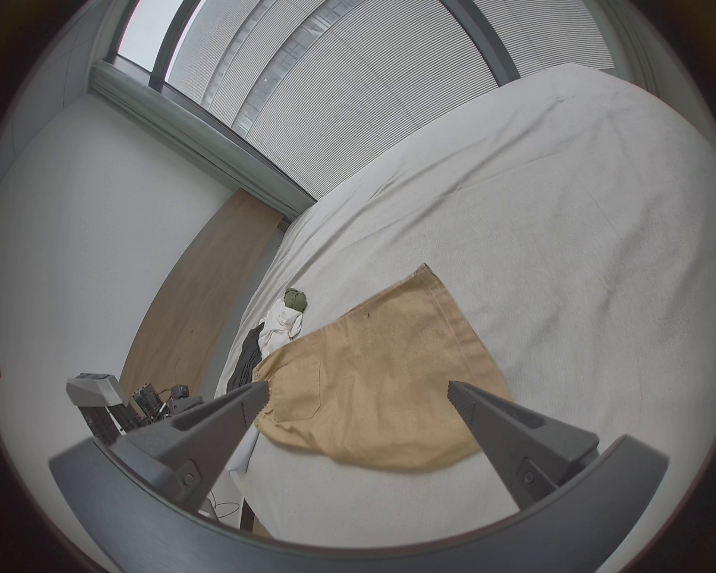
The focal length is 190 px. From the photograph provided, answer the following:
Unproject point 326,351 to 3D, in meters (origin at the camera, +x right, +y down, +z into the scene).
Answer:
(-0.059, 0.121, 0.358)

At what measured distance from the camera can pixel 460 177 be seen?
353mm

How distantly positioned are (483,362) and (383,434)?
13.8cm

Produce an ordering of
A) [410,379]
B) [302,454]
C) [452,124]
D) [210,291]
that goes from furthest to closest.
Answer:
[210,291], [452,124], [302,454], [410,379]

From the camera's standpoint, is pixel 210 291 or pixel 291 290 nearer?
pixel 291 290

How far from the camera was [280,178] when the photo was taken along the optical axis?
1.10 metres

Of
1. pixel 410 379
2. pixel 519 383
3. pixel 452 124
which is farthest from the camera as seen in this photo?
pixel 452 124

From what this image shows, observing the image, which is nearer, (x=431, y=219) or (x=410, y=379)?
(x=410, y=379)

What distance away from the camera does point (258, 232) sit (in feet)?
3.90

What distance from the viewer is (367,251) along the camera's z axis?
18.12 inches

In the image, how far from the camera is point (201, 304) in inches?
33.55

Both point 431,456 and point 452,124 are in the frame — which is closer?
point 431,456

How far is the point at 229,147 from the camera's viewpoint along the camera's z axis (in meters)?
0.89

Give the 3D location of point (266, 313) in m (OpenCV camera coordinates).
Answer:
(-0.371, 0.106, 0.741)

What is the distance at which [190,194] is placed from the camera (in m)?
0.95

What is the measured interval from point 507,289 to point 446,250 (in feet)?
0.40

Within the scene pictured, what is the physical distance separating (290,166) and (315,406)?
1.37 metres

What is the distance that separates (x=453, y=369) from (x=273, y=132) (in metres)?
1.44

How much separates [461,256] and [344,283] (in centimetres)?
27.2

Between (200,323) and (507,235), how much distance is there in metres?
1.21

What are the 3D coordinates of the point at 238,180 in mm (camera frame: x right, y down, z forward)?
(-796, -717, 1078)

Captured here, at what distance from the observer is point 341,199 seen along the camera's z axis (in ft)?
2.81

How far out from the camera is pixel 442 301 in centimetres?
25.4
